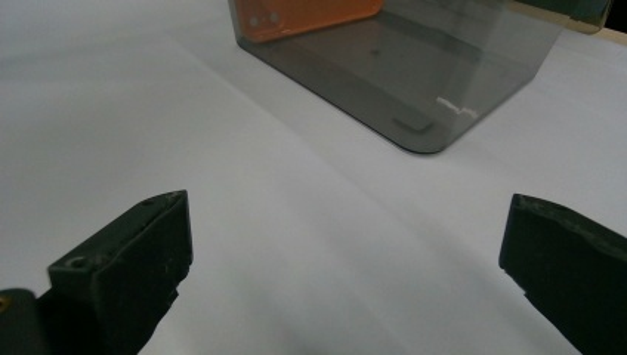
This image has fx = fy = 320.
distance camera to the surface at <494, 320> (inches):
5
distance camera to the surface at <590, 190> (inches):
7
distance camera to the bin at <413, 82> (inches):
10
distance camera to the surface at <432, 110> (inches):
9
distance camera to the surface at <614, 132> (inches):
8
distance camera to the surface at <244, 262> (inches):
6
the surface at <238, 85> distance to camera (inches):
10
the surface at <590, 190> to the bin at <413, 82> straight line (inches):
5
